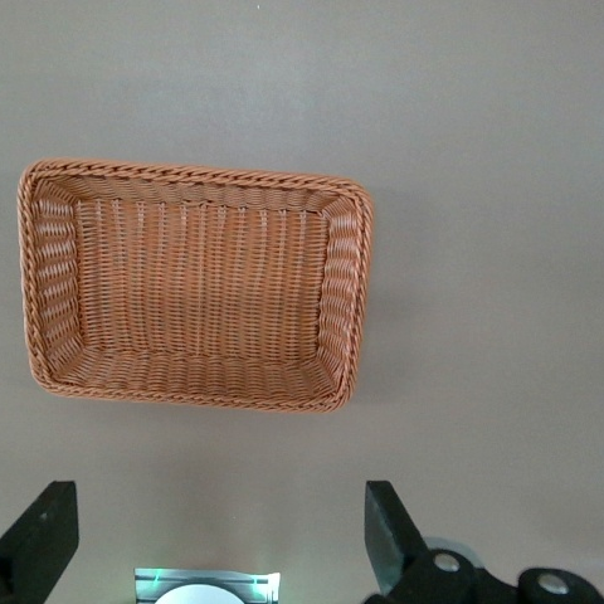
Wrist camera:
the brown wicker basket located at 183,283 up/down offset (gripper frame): Up 55 millimetres.
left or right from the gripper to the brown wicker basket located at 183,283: Left.
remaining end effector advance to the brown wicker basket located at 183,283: 393 millimetres.
